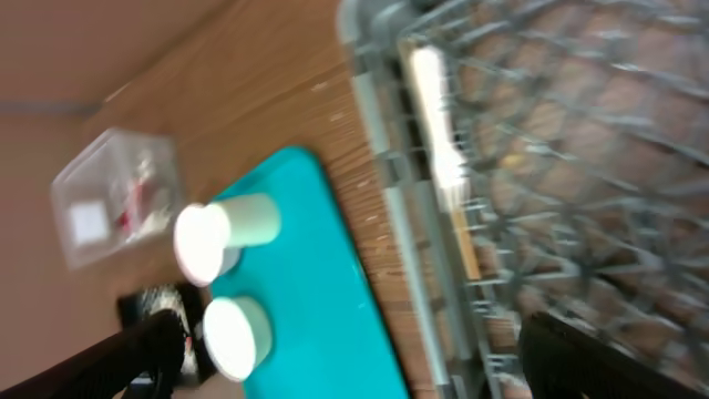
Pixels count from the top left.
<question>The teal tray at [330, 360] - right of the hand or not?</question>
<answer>nope</answer>
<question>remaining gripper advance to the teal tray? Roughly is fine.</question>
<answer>11 inches</answer>
